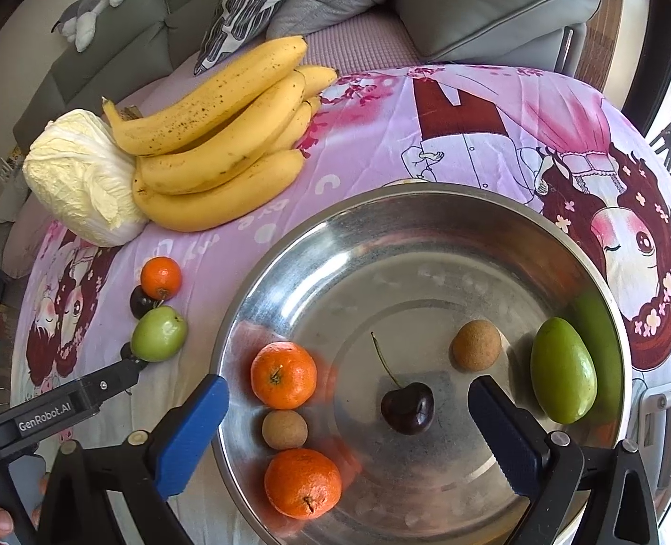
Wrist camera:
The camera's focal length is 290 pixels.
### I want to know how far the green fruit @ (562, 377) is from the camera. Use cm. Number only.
10.1

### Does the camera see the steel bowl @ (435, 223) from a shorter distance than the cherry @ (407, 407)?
No.

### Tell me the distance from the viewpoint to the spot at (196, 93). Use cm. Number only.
17.2

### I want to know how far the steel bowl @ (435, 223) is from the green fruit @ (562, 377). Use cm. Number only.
11.4

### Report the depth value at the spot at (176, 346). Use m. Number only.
0.189

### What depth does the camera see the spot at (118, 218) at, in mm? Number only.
201

